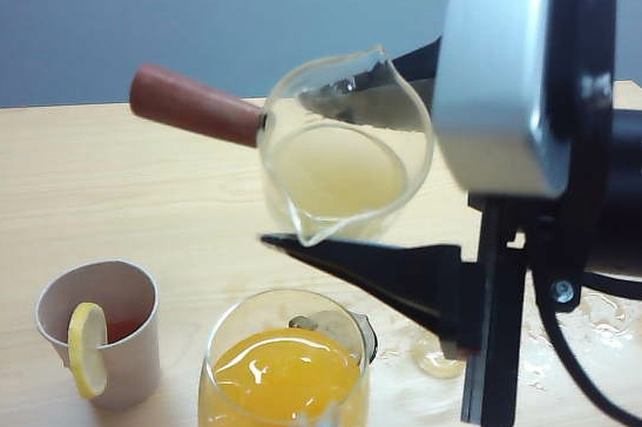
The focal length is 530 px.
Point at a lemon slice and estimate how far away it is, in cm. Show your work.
Position in the image: (85, 348)
Opposite edges: (86, 303), (88, 399)
Size in pixels = √((88 − 86)² + (399 − 303)²) = 96 px
Actual size ≈ 5.5 cm
Distance from the camera = focal length × actual size ÷ size in pixels = 530 × 5.5 ÷ 96 = 30.4 cm
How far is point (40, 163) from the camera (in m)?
0.579
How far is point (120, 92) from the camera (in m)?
1.690
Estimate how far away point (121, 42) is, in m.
1.589
